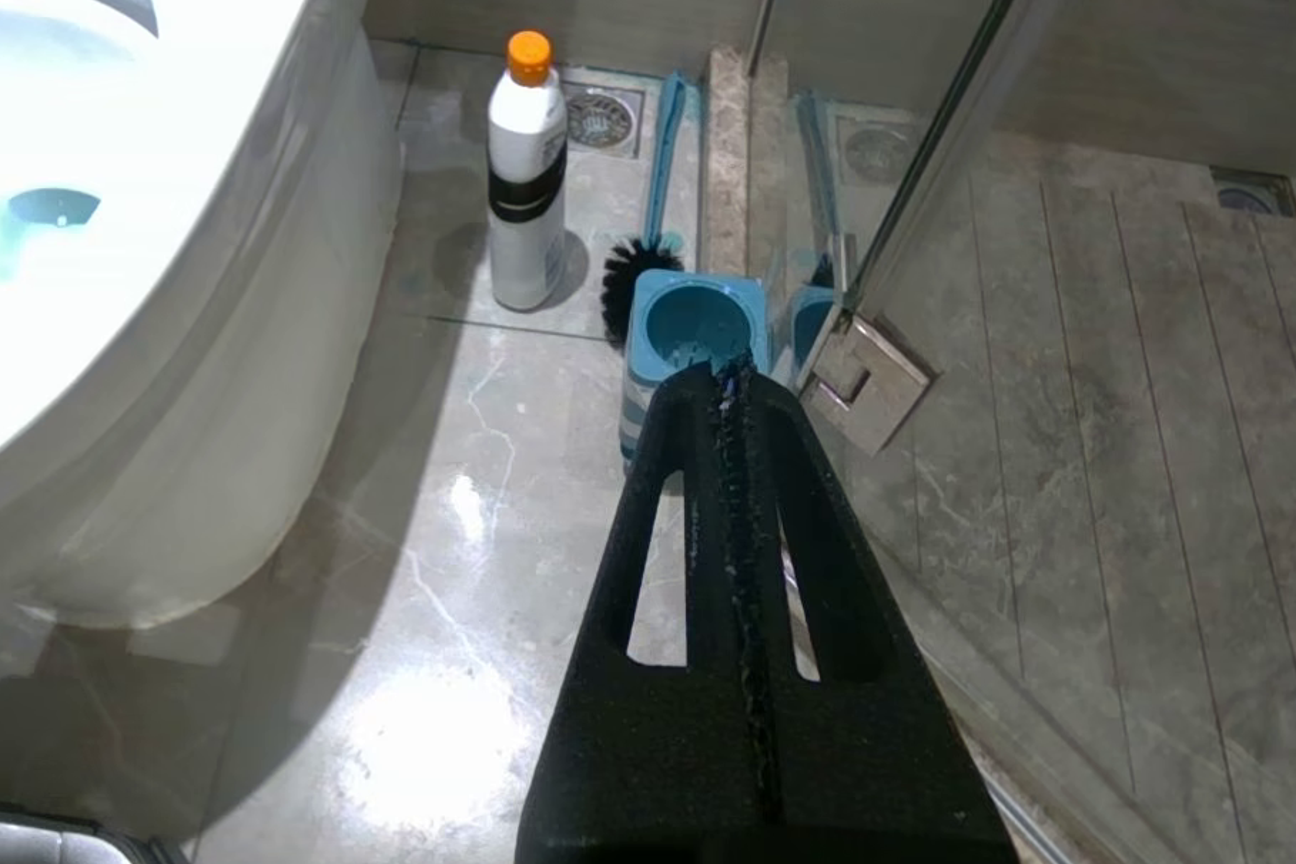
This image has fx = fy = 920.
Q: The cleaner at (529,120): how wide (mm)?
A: My estimate is 62 millimeters.
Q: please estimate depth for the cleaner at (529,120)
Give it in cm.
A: Around 69.4 centimeters.
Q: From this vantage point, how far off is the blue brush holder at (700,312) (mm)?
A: 719 millimeters or so.
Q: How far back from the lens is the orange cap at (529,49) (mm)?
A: 670 millimeters or so.
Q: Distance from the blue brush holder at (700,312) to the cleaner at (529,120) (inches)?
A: approx 7.7 inches
